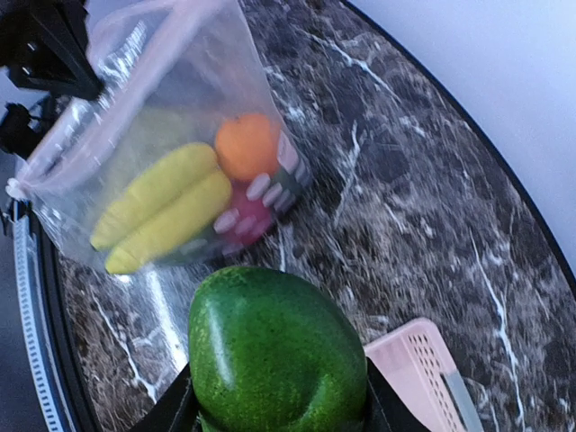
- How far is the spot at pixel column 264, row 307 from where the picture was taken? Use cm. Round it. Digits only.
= 7
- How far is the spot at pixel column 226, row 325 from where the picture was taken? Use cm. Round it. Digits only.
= 7
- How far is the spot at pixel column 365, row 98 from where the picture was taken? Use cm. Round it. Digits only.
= 45
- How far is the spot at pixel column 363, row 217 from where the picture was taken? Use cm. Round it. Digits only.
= 39
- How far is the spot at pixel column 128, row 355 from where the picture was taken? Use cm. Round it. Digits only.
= 36
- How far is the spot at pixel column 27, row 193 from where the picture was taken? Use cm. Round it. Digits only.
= 17
